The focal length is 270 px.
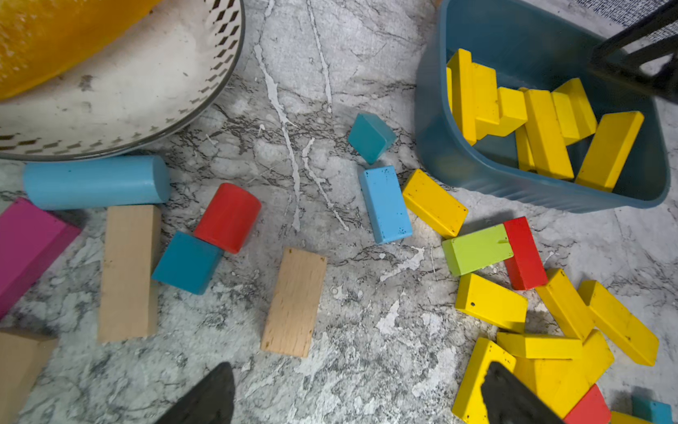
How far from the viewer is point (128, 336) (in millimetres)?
159

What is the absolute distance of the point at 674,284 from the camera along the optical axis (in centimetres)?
28.9

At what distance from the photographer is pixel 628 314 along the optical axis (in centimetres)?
24.5

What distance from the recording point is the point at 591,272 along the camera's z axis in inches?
10.42

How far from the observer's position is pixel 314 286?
17.3cm

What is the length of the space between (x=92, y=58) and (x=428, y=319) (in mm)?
298

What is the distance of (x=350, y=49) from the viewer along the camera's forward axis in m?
0.260

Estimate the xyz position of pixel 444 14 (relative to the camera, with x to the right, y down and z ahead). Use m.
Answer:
(0.081, -0.141, 0.207)

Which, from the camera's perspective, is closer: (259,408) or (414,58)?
(259,408)

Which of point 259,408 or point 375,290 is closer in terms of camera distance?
point 259,408

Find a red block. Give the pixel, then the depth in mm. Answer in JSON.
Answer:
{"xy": [524, 252], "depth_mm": 234}

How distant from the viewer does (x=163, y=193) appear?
18.2cm

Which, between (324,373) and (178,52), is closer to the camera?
(324,373)

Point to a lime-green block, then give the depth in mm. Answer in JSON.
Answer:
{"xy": [477, 248], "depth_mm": 224}

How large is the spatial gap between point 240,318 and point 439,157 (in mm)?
183

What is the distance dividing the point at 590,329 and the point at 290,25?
0.373 m

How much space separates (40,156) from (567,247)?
16.08 inches

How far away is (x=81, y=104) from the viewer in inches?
7.44

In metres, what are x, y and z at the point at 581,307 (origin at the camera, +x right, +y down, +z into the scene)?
(0.223, 0.082, 0.235)
